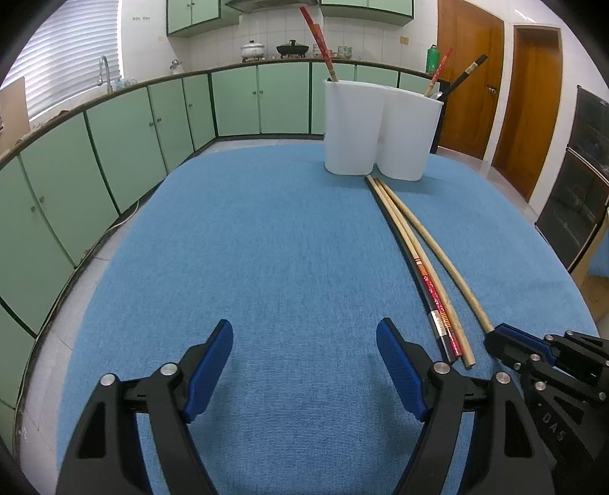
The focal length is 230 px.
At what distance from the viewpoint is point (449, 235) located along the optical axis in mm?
208

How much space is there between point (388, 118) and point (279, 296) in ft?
0.78

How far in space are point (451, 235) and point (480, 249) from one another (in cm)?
3.7

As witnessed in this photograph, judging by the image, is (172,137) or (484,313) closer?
(484,313)

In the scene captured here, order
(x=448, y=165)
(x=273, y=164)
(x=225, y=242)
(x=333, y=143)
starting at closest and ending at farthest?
1. (x=225, y=242)
2. (x=333, y=143)
3. (x=273, y=164)
4. (x=448, y=165)

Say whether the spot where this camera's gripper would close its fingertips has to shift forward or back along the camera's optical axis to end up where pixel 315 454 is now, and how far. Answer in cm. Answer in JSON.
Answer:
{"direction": "back", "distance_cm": 4.3}

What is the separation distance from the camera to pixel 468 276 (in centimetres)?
17.0

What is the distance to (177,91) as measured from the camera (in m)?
1.19

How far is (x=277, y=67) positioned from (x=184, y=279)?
205.0 cm

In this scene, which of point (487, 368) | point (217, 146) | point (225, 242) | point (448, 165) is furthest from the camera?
point (217, 146)

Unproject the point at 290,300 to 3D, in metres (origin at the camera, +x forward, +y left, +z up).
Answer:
(0.156, 0.009, -0.028)

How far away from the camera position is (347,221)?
21.8 cm

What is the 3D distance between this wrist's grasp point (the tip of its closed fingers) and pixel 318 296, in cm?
3.1

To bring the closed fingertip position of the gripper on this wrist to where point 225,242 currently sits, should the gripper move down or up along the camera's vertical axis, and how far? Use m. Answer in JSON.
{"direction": "up", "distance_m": 0.049}

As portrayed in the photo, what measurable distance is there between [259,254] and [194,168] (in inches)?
9.17

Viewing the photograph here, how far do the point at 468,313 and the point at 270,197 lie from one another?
0.726ft

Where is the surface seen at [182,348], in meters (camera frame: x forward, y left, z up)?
(0.127, 0.077, -0.057)

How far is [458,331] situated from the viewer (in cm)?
13.0

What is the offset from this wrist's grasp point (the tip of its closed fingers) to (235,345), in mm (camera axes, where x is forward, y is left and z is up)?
(2, 42, -18)

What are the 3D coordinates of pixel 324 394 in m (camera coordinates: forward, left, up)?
(0.113, -0.011, -0.074)

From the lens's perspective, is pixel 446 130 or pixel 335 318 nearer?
pixel 335 318

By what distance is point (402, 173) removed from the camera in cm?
27.9

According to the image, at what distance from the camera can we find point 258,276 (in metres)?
0.17

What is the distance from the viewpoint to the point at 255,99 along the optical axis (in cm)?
167.5

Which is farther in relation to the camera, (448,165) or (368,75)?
(368,75)

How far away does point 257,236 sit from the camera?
0.20 m

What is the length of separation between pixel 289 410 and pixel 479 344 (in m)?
0.14
